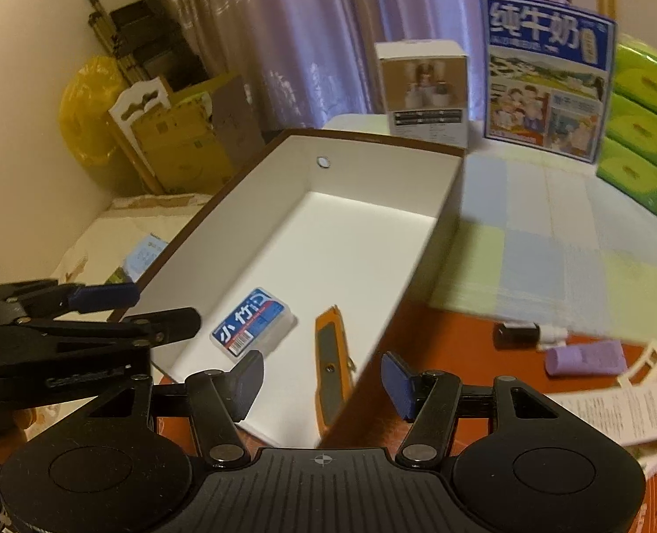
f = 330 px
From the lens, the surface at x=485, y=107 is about 0.49 meters away.
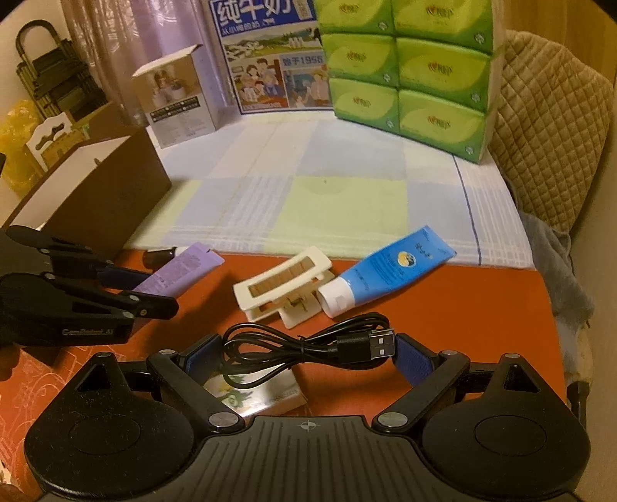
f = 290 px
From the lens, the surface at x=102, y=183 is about 0.29 meters away.
